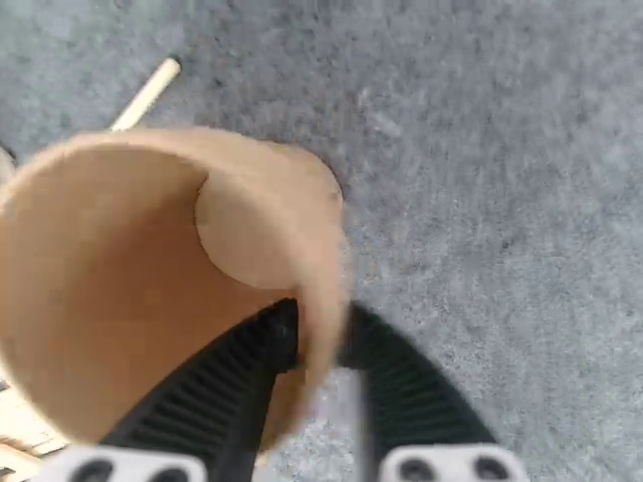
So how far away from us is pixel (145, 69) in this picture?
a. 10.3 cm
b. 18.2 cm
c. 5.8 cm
b

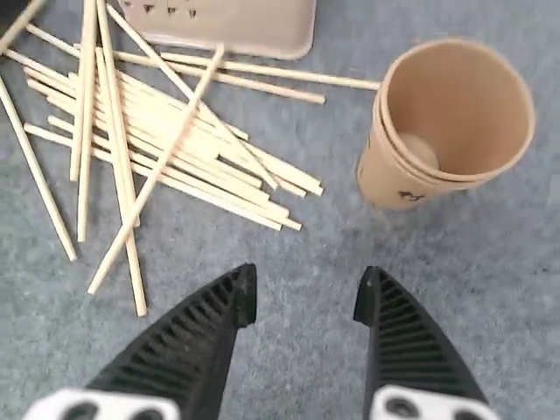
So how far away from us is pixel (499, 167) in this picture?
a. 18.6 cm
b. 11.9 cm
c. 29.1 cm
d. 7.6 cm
a

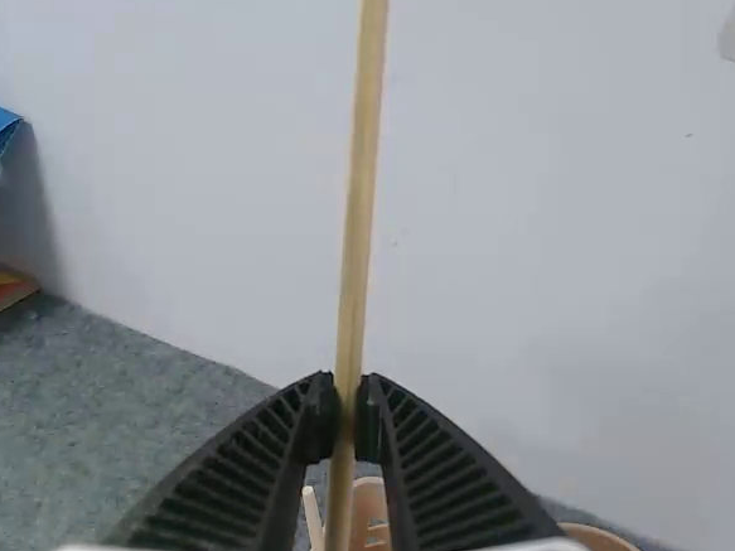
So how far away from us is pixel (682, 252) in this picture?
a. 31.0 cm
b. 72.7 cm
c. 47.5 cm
a

